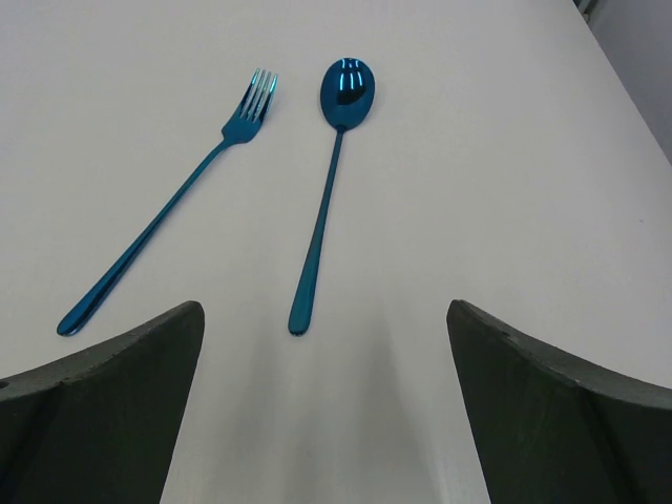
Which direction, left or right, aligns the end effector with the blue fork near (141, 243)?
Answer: left
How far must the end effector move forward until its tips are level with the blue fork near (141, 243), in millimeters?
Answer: 80
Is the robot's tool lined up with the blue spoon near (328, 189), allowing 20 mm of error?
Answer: no
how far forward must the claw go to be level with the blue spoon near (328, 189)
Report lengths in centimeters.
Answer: 12.4
